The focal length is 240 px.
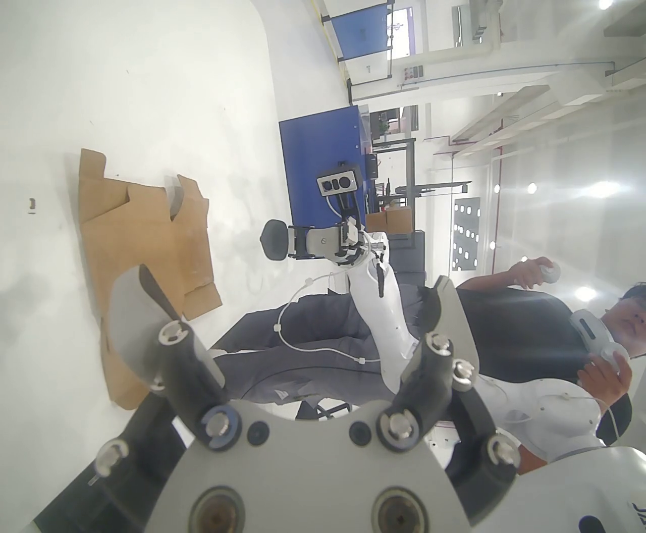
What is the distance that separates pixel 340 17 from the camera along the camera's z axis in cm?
341.1

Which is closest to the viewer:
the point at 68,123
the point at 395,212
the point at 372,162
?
the point at 68,123

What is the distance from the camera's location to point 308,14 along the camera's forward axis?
115.09 inches

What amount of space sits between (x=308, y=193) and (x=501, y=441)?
2.136ft

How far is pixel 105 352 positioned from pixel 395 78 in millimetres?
6702

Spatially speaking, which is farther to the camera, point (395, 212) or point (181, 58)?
point (395, 212)

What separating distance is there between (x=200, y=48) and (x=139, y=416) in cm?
46.5

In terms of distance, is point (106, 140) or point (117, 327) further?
point (106, 140)

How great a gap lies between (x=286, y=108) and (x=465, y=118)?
5.663 meters

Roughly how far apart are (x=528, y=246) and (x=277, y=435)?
22.543 feet

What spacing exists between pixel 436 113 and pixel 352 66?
2.493m

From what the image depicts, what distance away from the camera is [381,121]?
5977mm

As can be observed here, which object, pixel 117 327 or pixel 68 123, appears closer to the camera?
pixel 117 327

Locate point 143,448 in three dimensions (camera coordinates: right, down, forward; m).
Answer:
(-0.048, 0.051, 0.063)

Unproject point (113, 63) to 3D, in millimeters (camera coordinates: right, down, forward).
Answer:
(-197, -199, 216)

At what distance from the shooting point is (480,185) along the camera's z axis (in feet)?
20.029

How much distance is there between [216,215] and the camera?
36.4 centimetres

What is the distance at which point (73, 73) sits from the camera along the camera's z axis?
0.183 metres

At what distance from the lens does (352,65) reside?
4769mm

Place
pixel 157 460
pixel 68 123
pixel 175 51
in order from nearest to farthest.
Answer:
pixel 157 460
pixel 68 123
pixel 175 51

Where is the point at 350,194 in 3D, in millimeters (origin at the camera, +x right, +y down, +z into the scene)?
(59, -116, 388)

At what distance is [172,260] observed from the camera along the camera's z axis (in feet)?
0.852

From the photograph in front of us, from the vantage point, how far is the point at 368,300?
17.98 inches
